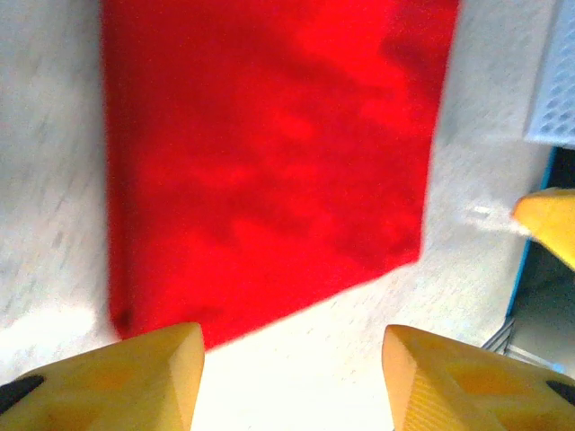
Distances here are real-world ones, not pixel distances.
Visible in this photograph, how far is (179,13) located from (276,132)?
0.191 feet

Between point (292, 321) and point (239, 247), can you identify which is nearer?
point (239, 247)

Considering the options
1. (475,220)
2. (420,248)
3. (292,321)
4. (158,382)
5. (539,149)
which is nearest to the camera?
(158,382)

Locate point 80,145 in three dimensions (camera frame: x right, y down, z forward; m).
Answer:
(-0.073, -0.024, 0.122)

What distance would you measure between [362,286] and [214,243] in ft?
0.534

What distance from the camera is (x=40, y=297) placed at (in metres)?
0.125

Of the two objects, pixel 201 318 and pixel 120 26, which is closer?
pixel 120 26

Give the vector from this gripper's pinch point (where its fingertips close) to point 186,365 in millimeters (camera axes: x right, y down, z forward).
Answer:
(-25, 0, -13)

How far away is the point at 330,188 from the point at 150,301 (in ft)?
0.345

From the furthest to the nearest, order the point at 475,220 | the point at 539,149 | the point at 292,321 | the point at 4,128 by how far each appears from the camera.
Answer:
the point at 539,149 > the point at 475,220 > the point at 292,321 > the point at 4,128

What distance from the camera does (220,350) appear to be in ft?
0.623

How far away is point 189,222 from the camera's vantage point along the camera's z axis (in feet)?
0.437

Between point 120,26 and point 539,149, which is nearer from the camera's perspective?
point 120,26

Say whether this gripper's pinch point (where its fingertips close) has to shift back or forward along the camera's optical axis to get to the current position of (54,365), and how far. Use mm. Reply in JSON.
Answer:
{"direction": "back", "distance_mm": 25}

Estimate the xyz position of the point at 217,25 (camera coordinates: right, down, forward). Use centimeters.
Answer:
(-2.5, -6.9, 12.7)

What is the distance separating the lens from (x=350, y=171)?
0.199m

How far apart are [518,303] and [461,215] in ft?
1.475

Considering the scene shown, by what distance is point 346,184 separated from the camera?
0.198 m

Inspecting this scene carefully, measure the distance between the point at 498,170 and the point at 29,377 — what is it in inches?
18.41

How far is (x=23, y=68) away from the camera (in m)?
0.106

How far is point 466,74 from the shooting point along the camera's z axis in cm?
30.1

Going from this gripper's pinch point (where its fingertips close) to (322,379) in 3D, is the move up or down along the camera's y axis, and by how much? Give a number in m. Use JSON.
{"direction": "down", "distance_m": 0.092}

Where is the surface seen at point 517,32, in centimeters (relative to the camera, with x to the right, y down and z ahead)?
(23.3, -18.5, 35.1)

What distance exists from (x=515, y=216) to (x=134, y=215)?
0.777 ft

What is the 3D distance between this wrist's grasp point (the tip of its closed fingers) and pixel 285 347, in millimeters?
143

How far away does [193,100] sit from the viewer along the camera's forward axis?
0.413 ft

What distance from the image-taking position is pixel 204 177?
0.439ft
